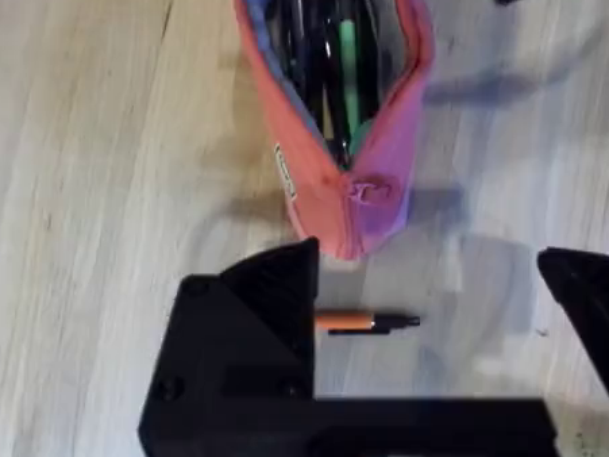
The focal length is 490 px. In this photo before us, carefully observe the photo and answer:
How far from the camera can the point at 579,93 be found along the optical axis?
0.35 metres

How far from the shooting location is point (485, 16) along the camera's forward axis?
0.36 meters

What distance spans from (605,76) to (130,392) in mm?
413

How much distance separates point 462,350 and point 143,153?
0.27 metres

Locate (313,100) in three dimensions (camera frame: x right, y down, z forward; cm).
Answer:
(0.6, -8.4, 32.6)

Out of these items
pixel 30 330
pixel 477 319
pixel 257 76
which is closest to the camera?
pixel 257 76

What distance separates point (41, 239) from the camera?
37.4 cm

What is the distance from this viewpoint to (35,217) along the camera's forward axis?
375mm

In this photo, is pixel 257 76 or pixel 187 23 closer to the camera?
pixel 257 76

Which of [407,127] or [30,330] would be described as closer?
[407,127]

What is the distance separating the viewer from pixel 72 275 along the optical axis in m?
0.37

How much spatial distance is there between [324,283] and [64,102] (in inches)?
9.42

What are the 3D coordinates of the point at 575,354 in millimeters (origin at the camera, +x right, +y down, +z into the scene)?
(190, 88, 339)

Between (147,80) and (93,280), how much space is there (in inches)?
6.08

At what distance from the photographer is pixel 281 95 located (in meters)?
0.27

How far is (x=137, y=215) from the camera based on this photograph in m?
0.37

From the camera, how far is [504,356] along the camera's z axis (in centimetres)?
34.3

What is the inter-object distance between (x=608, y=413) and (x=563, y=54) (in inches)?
10.04

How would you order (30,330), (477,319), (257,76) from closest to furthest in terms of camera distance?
(257,76) → (477,319) → (30,330)

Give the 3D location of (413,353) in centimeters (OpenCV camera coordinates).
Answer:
(7.8, 8.9, 34.8)

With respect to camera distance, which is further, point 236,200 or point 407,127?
point 236,200

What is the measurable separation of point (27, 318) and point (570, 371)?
1.293 feet

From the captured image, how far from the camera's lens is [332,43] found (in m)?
0.33
